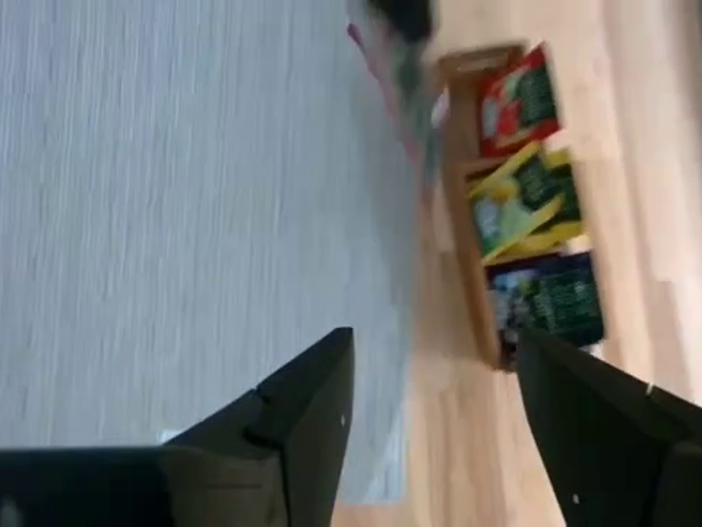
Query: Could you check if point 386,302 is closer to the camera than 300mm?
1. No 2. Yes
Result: 1. No
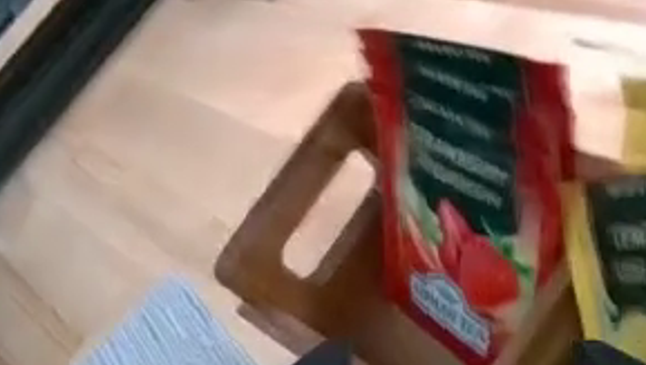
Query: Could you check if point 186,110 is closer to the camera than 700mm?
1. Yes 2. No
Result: 1. Yes
